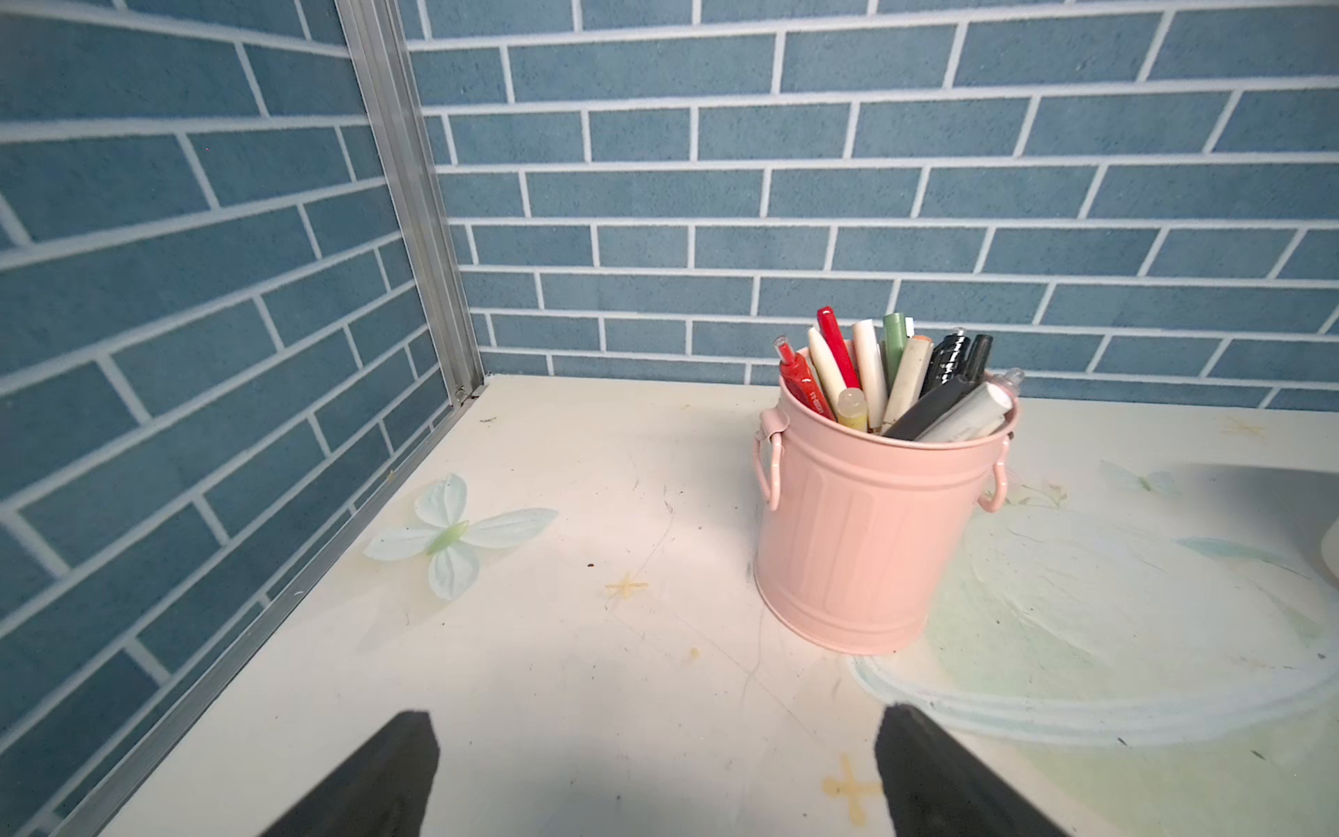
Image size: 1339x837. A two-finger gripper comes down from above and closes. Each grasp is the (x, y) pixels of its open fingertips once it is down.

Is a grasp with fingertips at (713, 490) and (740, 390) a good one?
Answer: No

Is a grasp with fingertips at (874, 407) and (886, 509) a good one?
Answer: Yes

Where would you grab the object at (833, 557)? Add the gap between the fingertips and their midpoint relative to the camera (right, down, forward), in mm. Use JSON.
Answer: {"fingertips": [[854, 425], [1033, 483]], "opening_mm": 63, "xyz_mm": [110, 2, 183]}

